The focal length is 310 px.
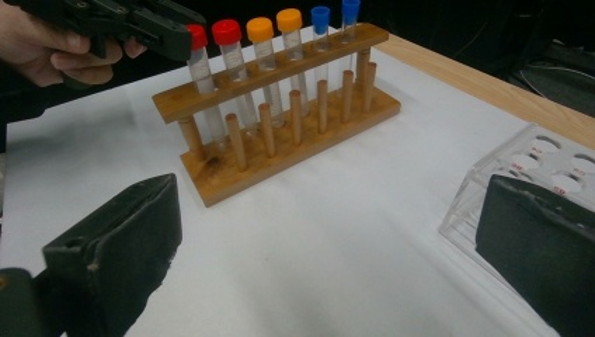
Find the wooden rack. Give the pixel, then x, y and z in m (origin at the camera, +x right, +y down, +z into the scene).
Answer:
(281, 150), at (-0.015, -0.017, 0.301)

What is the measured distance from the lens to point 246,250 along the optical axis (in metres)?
0.24

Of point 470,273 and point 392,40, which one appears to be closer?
point 470,273

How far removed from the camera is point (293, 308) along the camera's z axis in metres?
0.21

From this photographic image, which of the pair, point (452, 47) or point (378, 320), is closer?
point (378, 320)

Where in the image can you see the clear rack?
[553,162]

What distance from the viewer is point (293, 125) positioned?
0.940ft

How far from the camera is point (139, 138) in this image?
354 mm

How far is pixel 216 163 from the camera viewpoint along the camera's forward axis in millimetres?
293

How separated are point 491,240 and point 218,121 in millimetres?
251

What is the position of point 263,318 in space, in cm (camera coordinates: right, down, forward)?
(-2.3, 10.1, 20.5)

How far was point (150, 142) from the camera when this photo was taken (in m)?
0.35

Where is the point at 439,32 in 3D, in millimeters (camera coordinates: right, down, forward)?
(652, -615, 1382)

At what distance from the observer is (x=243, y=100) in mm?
280

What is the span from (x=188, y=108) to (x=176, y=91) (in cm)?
2.7

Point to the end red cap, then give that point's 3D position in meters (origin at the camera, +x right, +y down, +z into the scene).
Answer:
(197, 37), at (-0.074, -0.096, 0.224)

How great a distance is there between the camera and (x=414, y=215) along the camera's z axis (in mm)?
257

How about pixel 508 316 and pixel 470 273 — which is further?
pixel 470 273

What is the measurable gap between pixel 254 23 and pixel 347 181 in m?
0.16

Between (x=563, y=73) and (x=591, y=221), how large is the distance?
2.02 m
